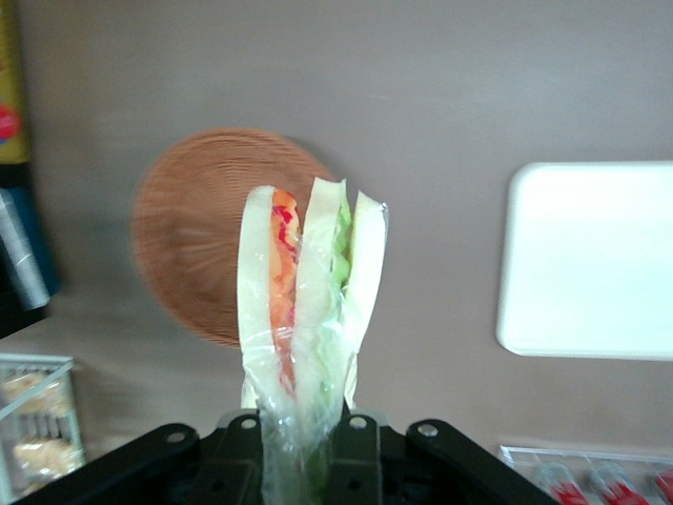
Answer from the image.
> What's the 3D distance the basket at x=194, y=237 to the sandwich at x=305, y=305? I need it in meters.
The Euclidean distance from the basket at x=194, y=237 to the sandwich at x=305, y=305 measures 0.485 m.
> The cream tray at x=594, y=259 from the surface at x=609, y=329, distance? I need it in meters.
Taking depth into account, the cream tray at x=594, y=259 and the surface at x=609, y=329 are 0.108 m apart.
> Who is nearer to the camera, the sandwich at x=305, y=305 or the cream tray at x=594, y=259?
From the camera's viewpoint, the closer of the sandwich at x=305, y=305 and the cream tray at x=594, y=259 is the sandwich.
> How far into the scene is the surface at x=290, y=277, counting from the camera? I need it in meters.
The surface at x=290, y=277 appears at a camera distance of 0.138 m.
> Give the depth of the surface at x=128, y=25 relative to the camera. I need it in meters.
The camera is separated from the surface at x=128, y=25 by 0.515 m.
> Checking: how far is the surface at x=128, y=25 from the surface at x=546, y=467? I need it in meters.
A string stretched from the surface at x=128, y=25 to the surface at x=546, y=467 would measure 0.855 m.
